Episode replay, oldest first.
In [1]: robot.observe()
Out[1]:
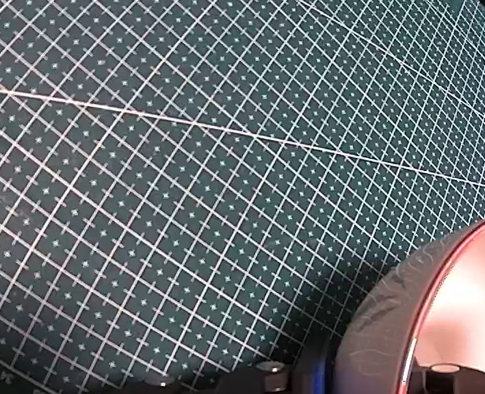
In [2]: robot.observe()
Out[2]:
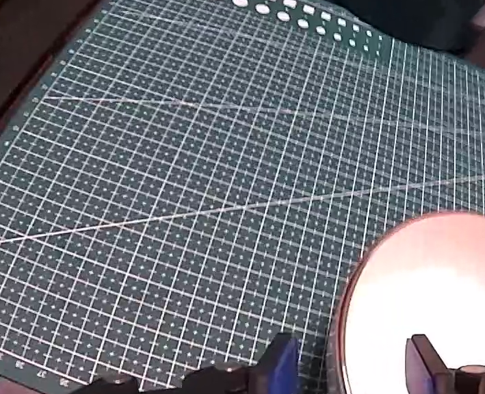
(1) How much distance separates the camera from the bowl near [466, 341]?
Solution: 6.6 inches
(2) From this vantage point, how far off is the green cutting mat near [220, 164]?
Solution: 10.1 inches
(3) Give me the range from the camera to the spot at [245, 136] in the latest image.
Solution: 10.6 inches
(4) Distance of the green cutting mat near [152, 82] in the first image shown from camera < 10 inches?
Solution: yes
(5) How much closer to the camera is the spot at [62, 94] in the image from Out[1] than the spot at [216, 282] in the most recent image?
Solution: 3.2 inches
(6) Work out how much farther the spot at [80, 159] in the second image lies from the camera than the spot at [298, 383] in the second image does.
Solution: 1.5 inches
